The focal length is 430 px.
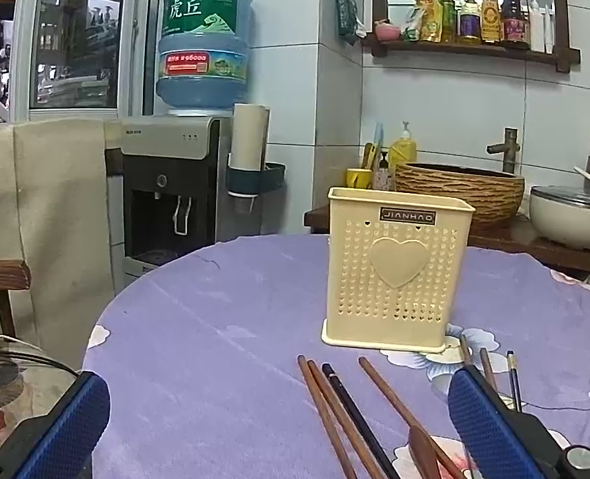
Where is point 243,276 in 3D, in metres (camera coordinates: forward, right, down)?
(0.602, -0.073, 0.053)

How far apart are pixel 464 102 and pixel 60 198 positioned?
4.233 feet

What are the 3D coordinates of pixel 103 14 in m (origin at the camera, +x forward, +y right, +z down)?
(1.069, -0.580, -0.698)

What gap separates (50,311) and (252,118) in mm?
733

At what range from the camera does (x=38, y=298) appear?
3.100ft

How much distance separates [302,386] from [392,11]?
1.440m

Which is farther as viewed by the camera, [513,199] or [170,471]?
[513,199]

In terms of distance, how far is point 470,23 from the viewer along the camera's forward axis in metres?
1.170

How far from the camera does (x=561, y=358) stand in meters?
0.383

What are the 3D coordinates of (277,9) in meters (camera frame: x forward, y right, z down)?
(1.126, -0.046, -0.685)

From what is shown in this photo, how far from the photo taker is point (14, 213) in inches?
33.64

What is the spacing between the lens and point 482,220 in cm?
101.8

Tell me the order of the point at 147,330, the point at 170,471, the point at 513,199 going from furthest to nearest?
the point at 513,199 > the point at 147,330 > the point at 170,471

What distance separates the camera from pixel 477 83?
1.287m

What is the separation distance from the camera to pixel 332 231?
39.9 centimetres

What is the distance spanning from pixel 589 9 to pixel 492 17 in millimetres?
398

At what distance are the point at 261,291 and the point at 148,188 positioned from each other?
0.682 metres

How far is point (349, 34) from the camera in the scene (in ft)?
3.887

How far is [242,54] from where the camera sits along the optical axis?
42.95 inches

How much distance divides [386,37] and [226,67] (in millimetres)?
600

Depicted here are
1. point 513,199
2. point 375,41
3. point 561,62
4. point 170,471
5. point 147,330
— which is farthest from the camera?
point 375,41

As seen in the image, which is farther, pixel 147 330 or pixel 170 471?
pixel 147 330
